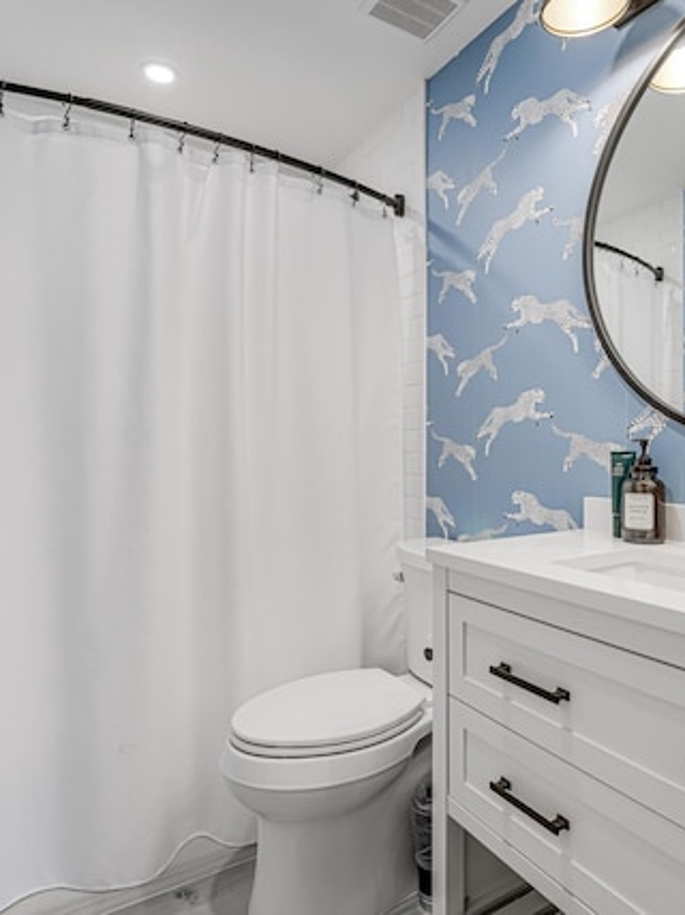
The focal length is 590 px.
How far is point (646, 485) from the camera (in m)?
1.285
